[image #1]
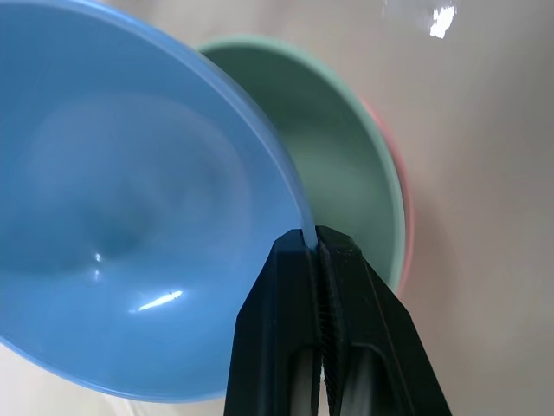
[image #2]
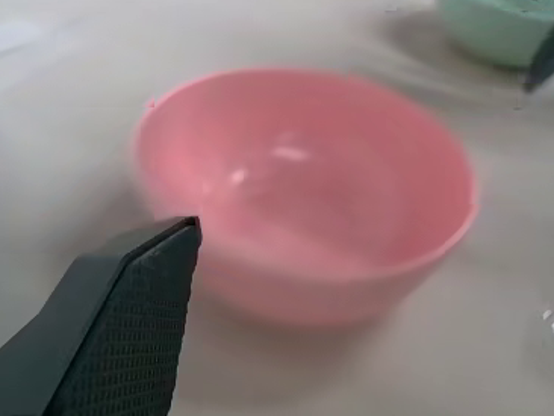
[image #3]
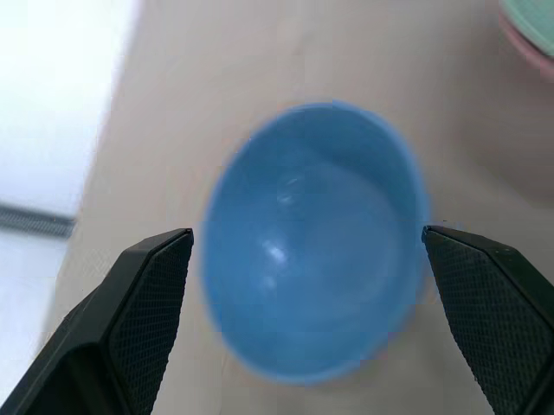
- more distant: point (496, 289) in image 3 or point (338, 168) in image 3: Point (338, 168) in image 3
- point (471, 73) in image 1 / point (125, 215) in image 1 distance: 16.8 centimeters
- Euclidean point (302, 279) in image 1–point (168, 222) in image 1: 8.8 centimeters
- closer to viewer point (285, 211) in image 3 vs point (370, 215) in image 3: Point (370, 215) in image 3
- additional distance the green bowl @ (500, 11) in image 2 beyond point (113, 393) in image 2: 32.1 centimeters
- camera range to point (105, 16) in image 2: 42.7 centimeters
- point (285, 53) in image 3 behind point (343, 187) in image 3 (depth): 10.4 centimeters
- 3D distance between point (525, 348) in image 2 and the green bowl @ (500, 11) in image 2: 25.4 centimeters
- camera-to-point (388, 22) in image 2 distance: 47.9 centimeters
